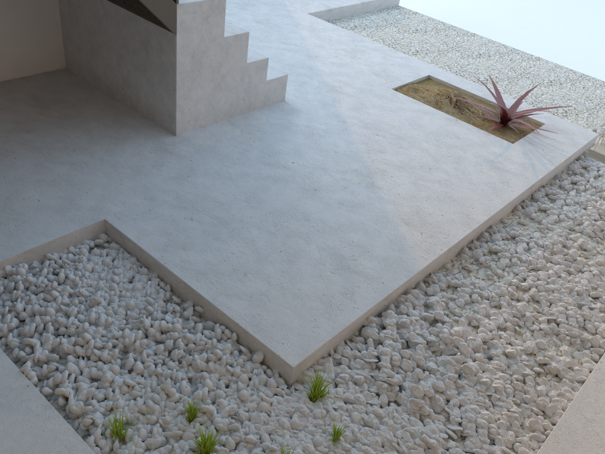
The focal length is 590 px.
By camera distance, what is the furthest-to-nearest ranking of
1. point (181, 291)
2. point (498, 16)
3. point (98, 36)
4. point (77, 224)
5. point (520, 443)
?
point (498, 16)
point (98, 36)
point (77, 224)
point (181, 291)
point (520, 443)

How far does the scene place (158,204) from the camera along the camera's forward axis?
9.47 feet

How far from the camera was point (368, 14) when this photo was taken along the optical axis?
21.2 feet

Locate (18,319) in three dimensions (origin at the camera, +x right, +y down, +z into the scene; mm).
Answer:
(-1114, 362, 2279)

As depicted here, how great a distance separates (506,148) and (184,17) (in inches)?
87.2

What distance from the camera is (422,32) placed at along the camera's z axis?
6.20 meters

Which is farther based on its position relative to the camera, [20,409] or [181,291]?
[181,291]

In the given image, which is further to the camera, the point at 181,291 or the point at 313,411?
the point at 181,291

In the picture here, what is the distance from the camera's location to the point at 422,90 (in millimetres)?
4560

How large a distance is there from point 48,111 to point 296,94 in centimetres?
163

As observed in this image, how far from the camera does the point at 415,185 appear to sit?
3.39 metres

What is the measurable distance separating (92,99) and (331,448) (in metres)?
2.70

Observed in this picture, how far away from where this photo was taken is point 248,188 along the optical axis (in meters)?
3.12

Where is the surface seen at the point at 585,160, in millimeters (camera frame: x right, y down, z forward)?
(1973, -458, 4162)

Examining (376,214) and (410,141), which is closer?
(376,214)

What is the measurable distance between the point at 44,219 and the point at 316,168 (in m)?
1.47

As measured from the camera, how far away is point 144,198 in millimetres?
2912

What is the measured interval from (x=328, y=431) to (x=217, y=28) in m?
2.30

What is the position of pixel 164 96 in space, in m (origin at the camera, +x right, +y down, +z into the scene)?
(-0.79, -0.74, 3.40)

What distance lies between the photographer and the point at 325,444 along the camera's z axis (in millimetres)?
1993

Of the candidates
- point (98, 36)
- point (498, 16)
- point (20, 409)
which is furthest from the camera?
point (498, 16)

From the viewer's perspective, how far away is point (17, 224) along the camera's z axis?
261 cm

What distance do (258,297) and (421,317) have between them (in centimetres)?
74
